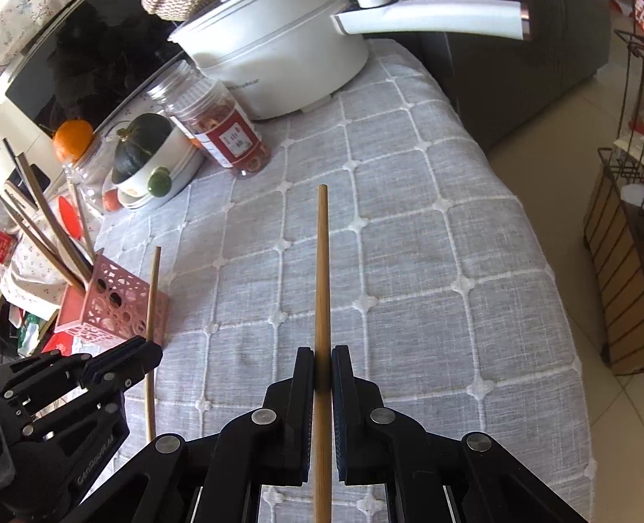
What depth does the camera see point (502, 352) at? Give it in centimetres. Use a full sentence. The distance from the camera to point (502, 352) is 16.1 cm.
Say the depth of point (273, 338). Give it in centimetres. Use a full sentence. Point (273, 338) appears at a camera distance of 23.5 cm.
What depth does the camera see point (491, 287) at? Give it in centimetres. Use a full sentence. Measured from the camera, point (491, 287) is 18.4 cm away.
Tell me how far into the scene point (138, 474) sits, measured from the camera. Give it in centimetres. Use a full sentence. In camera coordinates, point (138, 474) has a depth of 4.7 cm.
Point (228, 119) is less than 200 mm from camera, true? no
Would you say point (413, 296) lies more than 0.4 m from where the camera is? no
